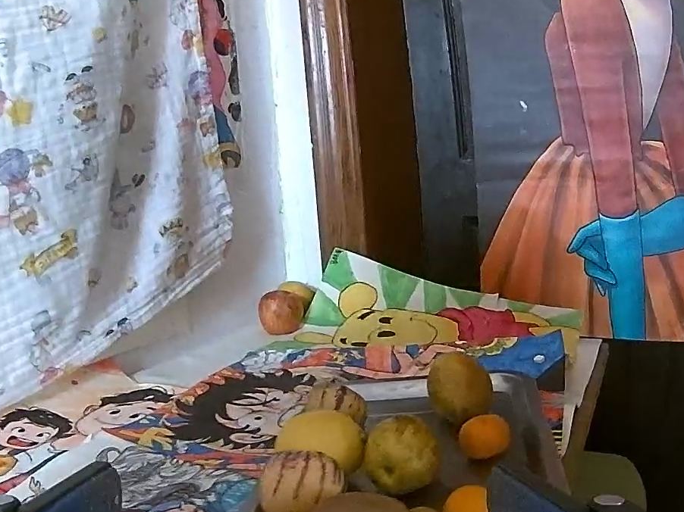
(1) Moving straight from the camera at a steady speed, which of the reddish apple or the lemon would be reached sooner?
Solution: The lemon.
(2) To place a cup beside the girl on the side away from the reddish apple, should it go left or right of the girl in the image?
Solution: Right.
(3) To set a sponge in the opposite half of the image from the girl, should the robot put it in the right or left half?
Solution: Left.
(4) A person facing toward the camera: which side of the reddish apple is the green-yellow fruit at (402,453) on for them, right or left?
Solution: Left.
